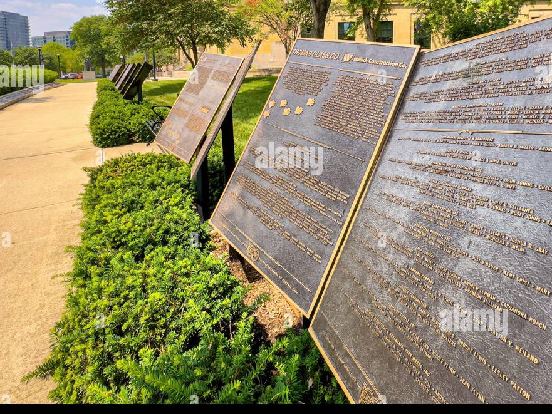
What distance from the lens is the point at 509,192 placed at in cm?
156

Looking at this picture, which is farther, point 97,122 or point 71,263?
point 97,122

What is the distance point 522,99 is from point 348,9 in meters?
20.5

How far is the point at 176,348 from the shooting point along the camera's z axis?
7.19ft

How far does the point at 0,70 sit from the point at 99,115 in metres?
25.3

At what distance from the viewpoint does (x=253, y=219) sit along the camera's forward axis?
10.2ft

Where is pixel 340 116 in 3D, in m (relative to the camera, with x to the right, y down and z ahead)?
(0.47, -0.67, 2.79)

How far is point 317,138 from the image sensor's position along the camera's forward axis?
9.40 ft

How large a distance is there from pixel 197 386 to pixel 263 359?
1.36 feet

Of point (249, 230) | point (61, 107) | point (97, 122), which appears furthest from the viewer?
point (61, 107)

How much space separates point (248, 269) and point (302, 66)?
6.61 feet

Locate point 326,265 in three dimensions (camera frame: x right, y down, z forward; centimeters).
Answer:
(30, 35, 233)

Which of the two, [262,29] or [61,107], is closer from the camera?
[61,107]

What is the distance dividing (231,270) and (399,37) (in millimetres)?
37736

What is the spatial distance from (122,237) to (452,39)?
2149 cm

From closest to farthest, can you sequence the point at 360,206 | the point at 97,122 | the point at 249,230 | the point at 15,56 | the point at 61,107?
the point at 360,206
the point at 249,230
the point at 97,122
the point at 61,107
the point at 15,56

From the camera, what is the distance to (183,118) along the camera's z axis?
5113 millimetres

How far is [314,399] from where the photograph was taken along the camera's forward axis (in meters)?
1.97

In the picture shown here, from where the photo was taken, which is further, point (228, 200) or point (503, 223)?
point (228, 200)

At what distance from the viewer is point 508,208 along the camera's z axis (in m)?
1.53

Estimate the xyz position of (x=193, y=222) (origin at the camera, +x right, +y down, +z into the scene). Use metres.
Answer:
(-0.79, 0.14, 3.78)

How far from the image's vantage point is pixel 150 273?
295 centimetres

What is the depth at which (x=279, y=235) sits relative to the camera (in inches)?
109
